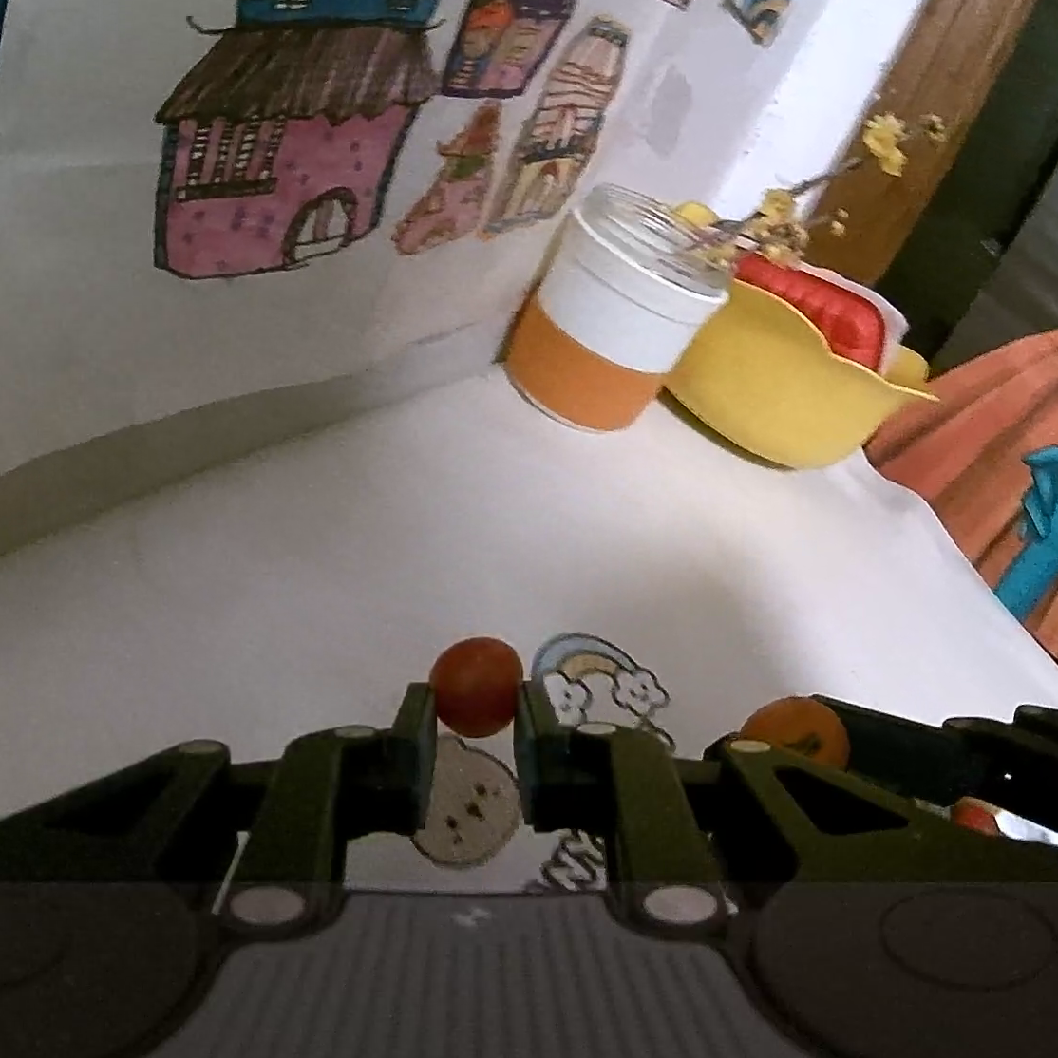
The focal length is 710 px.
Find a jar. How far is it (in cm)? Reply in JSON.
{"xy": [611, 329], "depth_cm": 30.9}
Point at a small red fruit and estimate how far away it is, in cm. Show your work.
Position in the image: (478, 685)
Opposite edges: (464, 736), (484, 636)
Span in the image = √((484 − 464)² + (736 − 636)²) = 102 px
True span ≈ 2.4 cm
Depth = focal length × true span / span in the image = 710 × 2.4 / 102 = 16.7 cm
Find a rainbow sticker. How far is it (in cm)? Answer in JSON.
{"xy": [596, 680], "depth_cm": 23.2}
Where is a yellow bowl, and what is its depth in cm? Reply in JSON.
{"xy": [782, 395], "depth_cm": 35.5}
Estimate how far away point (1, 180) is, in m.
0.10
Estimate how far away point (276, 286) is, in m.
0.19
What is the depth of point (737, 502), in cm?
36.7
